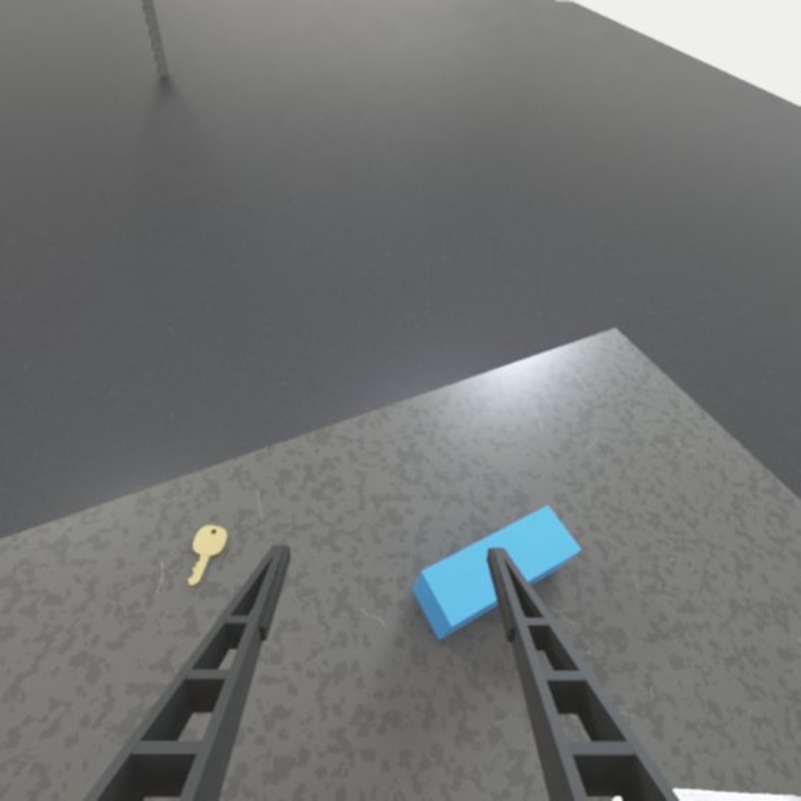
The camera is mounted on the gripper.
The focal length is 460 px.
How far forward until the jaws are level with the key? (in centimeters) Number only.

14.2

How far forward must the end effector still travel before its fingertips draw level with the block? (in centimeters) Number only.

11.5

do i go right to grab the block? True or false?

true

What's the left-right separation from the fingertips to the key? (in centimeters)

12.9 to the left

